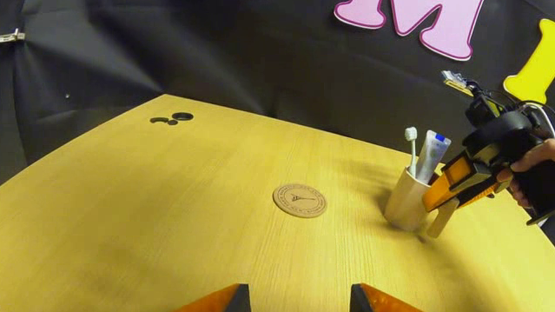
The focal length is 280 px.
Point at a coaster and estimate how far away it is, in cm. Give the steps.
Pixel: (296, 196)
Endpoints: (274, 200), (325, 200)
Apparent size = 325 - 274 = 51 px
Actual size ≈ 8.8 cm
Depth = focal length · actual size / apparent size = 280 · 8.8 / 51 = 48.3 cm
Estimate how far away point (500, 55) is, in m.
0.548
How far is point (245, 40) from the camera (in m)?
0.604
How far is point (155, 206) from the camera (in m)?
0.344
